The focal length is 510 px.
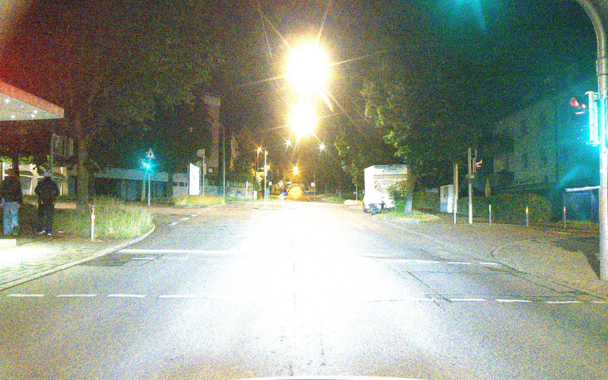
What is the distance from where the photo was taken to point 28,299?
7114mm

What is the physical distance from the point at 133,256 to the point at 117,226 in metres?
4.42

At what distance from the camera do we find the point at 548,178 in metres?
38.0

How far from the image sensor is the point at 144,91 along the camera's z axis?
20084 millimetres

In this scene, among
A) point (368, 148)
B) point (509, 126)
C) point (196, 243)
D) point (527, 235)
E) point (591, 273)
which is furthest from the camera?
point (509, 126)

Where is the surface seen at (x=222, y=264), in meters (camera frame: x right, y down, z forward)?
(-1.78, 1.52, 10.56)

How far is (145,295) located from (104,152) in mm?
38444

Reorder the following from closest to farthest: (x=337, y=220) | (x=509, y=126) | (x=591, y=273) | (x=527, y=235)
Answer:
(x=591, y=273), (x=527, y=235), (x=337, y=220), (x=509, y=126)

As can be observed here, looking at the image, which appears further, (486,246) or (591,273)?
(486,246)

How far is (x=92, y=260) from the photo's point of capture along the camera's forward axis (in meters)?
10.9

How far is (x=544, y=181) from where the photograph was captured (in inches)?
1516

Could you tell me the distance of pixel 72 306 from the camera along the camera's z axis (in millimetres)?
6684

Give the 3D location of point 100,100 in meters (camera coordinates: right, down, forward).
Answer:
(-7.69, -3.05, 18.84)

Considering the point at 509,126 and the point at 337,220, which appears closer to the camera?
the point at 337,220

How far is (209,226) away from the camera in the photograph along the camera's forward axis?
2048cm

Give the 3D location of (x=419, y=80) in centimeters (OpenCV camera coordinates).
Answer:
(543, -497, 2509)

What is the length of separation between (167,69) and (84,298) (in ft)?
45.6

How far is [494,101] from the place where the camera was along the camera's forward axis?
28.0m

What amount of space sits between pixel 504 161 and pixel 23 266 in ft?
144

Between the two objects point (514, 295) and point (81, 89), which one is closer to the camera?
point (514, 295)

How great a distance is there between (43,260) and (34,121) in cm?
351

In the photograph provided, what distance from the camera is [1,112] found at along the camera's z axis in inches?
440

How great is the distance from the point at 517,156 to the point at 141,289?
41.3 metres
